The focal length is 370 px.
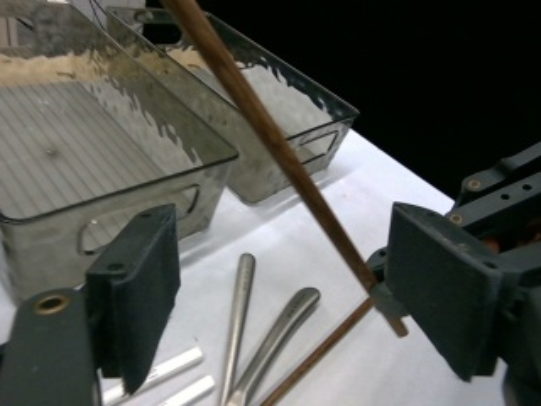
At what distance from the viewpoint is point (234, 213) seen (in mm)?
330

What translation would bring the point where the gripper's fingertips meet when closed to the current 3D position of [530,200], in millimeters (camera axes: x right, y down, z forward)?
(109, -9, 50)

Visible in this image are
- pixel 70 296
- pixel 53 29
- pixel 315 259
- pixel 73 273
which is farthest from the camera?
pixel 53 29

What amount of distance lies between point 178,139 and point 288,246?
131 millimetres

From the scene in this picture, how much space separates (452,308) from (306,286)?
0.23m

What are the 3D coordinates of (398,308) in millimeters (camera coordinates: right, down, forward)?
(53, 44, 156)

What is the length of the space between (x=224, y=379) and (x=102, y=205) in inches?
4.87

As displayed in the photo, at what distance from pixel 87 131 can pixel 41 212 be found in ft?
0.36

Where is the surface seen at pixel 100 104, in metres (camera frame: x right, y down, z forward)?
(-0.177, -0.103, 0.373)

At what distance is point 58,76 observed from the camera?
37.6cm

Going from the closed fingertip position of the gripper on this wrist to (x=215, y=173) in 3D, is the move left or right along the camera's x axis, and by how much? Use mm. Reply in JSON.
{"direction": "left", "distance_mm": 43}

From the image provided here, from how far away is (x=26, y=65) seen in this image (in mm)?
352

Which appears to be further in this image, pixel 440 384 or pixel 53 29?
pixel 53 29

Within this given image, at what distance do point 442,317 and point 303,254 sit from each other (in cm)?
24.5

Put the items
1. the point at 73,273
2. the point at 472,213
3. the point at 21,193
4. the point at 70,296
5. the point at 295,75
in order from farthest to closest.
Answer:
the point at 295,75 → the point at 21,193 → the point at 73,273 → the point at 472,213 → the point at 70,296

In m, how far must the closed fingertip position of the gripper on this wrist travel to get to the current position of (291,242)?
0.22

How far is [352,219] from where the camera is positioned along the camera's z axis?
388mm

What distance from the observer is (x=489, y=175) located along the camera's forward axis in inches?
6.92

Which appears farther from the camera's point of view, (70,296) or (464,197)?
(464,197)

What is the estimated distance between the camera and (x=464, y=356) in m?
0.07

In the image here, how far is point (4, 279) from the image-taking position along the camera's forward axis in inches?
7.92

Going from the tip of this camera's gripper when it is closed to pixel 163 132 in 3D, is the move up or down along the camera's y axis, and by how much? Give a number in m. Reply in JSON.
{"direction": "up", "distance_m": 0.068}

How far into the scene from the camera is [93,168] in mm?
305

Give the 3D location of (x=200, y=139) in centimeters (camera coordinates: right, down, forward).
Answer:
(-5.5, -4.9, 28.5)

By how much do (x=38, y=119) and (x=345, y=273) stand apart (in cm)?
31.0

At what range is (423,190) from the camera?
488 mm

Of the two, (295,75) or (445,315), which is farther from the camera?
(295,75)
